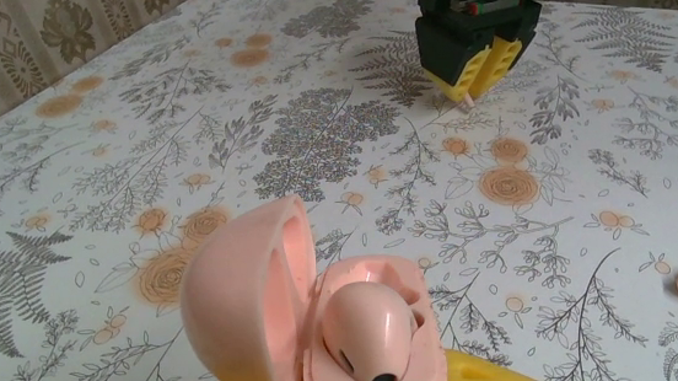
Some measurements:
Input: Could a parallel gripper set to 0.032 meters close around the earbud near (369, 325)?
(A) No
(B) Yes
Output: B
